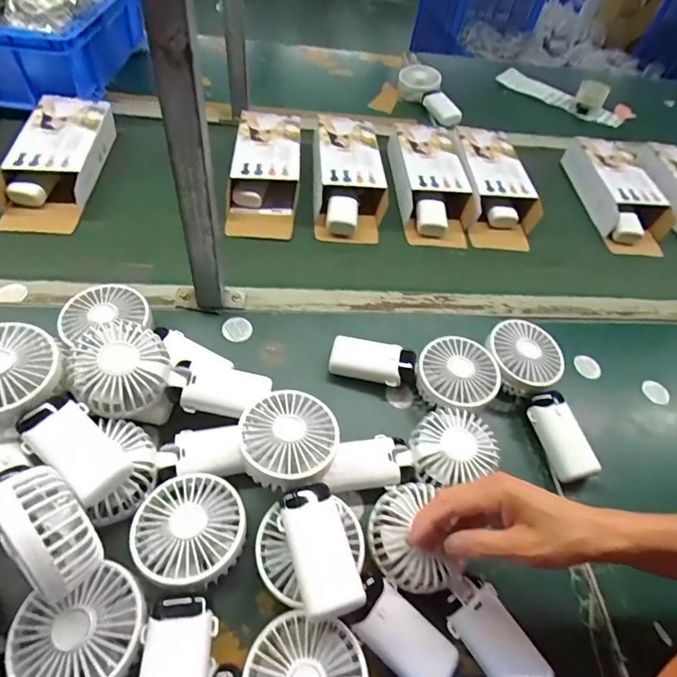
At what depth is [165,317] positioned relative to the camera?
20.06 inches

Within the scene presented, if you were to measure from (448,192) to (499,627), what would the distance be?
1.797 feet

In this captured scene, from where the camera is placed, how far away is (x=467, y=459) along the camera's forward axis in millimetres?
414

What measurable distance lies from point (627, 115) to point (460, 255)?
0.656 meters

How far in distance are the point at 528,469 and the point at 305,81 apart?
3.431 feet

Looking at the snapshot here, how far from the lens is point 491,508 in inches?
12.82

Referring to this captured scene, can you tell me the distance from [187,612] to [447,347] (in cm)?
34.7

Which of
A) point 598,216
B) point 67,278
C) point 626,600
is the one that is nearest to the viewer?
point 626,600

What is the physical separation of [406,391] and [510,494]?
0.189 m

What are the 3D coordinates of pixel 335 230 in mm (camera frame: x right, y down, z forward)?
(-4, -154, 629)

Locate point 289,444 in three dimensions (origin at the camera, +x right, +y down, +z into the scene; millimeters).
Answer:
(-42, 91, 378)

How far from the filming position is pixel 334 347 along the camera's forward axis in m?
0.499

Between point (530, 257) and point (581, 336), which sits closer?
point (581, 336)

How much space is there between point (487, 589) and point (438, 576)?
0.150ft

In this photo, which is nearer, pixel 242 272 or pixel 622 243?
pixel 242 272

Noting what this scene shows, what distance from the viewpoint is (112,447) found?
381 mm

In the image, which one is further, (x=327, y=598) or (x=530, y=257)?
(x=530, y=257)

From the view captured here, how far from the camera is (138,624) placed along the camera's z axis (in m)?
0.320

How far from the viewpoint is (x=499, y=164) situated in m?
0.718

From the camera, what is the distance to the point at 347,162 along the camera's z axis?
2.148 feet

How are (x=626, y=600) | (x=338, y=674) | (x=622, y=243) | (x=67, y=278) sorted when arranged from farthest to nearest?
1. (x=622, y=243)
2. (x=67, y=278)
3. (x=626, y=600)
4. (x=338, y=674)

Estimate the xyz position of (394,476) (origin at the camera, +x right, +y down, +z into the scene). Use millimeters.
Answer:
(53, 131, 420)

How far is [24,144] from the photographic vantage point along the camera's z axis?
1.961 ft
